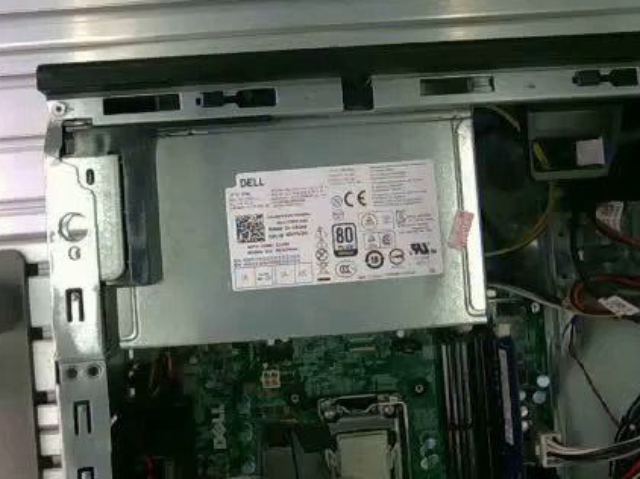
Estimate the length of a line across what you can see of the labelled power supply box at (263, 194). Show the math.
True span ≈ 9.0 cm
Edges: (256, 84), (272, 337)
Span in pixels = √((272 − 256)² + (337 − 84)²) = 254 px
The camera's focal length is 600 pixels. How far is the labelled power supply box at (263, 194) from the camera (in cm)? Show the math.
Distance from the camera = focal length × true span ÷ span in pixels = 600 × 9.0 ÷ 254 = 21.3 cm
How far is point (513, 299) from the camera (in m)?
0.363
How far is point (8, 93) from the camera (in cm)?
37.8
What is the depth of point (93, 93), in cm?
20.9
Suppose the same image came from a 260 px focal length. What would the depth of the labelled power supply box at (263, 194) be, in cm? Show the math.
Distance from the camera = focal length × true span ÷ span in pixels = 260 × 9.0 ÷ 254 = 9.2 cm
